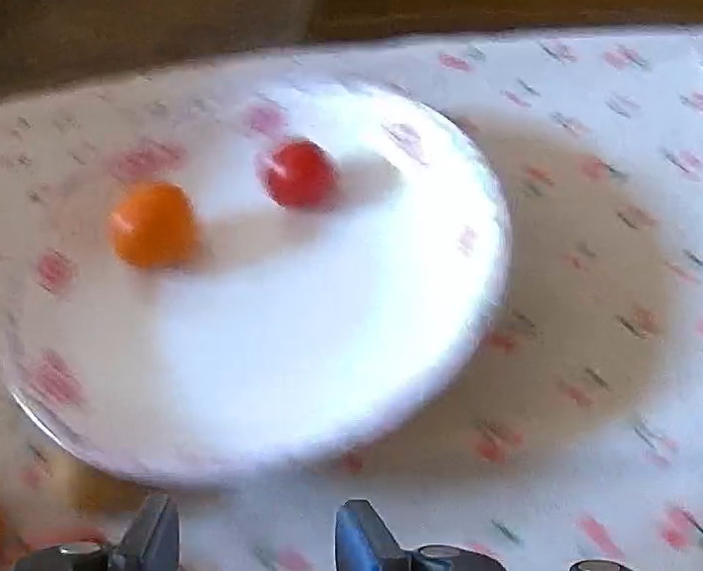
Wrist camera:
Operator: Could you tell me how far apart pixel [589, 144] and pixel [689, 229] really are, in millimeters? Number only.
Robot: 61
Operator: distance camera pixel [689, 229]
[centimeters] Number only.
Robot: 27
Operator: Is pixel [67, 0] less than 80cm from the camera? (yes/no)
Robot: yes
